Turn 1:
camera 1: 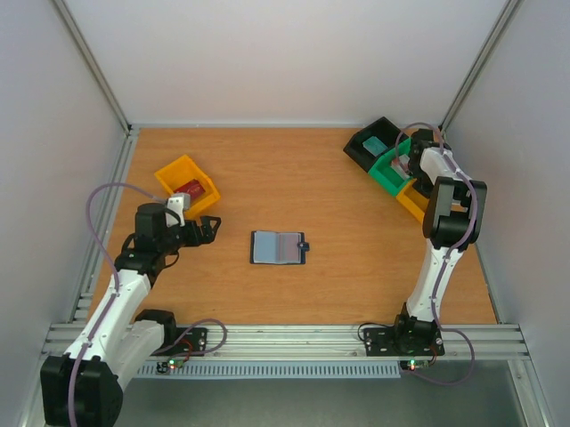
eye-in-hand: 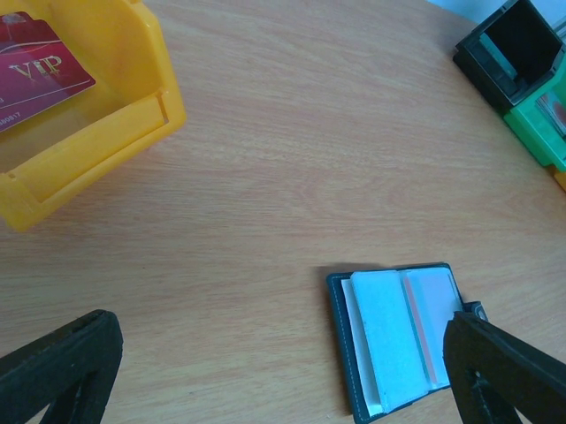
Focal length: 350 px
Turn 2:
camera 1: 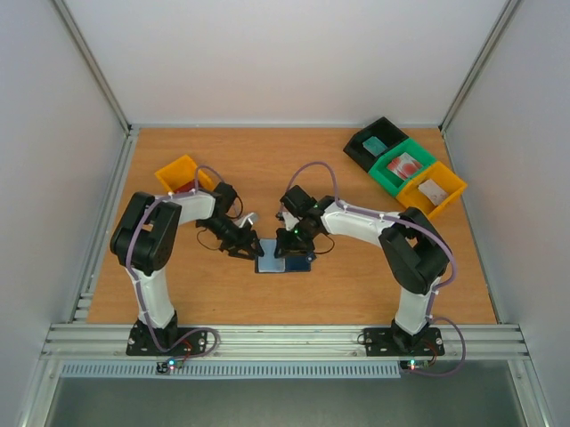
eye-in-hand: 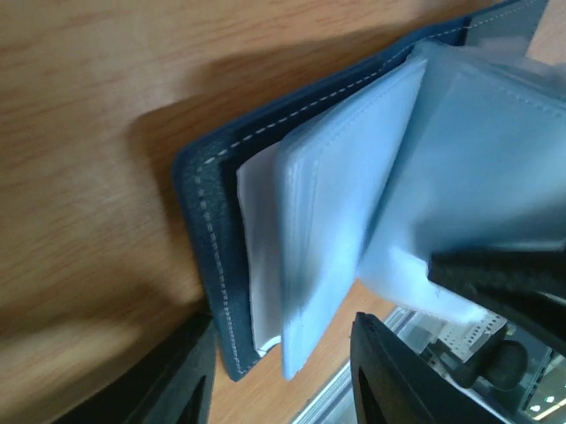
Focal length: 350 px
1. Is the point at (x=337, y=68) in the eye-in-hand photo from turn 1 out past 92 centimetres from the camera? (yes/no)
No.
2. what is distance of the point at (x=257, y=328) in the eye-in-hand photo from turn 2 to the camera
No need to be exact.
By my estimate, the point at (x=257, y=328) in the eye-in-hand photo from turn 2 is 11 centimetres from the camera.
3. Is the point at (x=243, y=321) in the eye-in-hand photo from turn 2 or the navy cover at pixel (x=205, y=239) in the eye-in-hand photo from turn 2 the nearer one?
Depth-wise, of the point at (x=243, y=321) in the eye-in-hand photo from turn 2 and the navy cover at pixel (x=205, y=239) in the eye-in-hand photo from turn 2, the nearer is the navy cover at pixel (x=205, y=239) in the eye-in-hand photo from turn 2.
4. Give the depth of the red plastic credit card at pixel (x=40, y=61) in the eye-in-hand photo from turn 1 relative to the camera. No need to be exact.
The estimated depth of the red plastic credit card at pixel (x=40, y=61) in the eye-in-hand photo from turn 1 from the camera is 22 centimetres.
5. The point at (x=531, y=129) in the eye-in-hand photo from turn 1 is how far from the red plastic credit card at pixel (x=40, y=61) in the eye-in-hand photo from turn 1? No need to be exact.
The distance separating the red plastic credit card at pixel (x=40, y=61) in the eye-in-hand photo from turn 1 and the point at (x=531, y=129) in the eye-in-hand photo from turn 1 is roughly 59 centimetres.
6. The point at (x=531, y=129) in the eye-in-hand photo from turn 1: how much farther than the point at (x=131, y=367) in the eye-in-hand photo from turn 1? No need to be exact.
Along the optical axis, the point at (x=531, y=129) in the eye-in-hand photo from turn 1 is offset behind the point at (x=131, y=367) in the eye-in-hand photo from turn 1 by 30 centimetres.
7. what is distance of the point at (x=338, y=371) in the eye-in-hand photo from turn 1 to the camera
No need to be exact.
The z-distance from the camera to the point at (x=338, y=371) in the eye-in-hand photo from turn 1 is 25 centimetres.
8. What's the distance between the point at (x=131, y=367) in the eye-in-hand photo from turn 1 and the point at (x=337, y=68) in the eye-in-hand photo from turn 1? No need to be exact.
The point at (x=131, y=367) in the eye-in-hand photo from turn 1 and the point at (x=337, y=68) in the eye-in-hand photo from turn 1 are 34 centimetres apart.
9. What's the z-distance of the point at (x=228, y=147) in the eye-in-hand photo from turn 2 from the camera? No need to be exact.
Looking through the camera, the point at (x=228, y=147) in the eye-in-hand photo from turn 2 is about 6 centimetres away.
